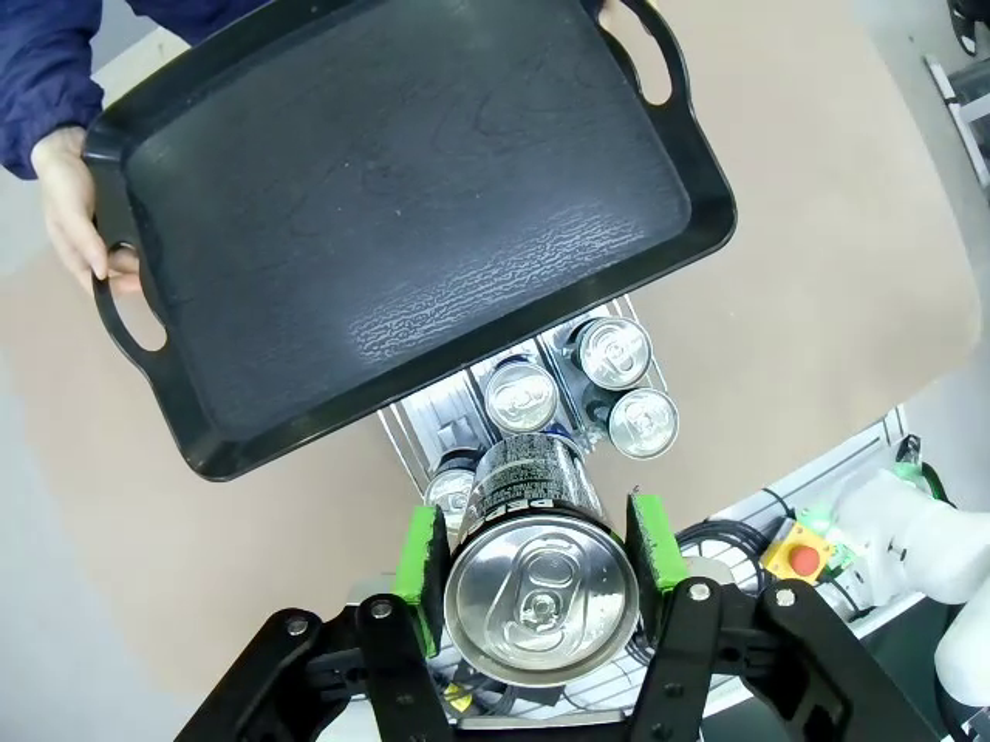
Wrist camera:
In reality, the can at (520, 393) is 4.9 centimeters wide.
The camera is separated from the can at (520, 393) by 38.6 centimeters.
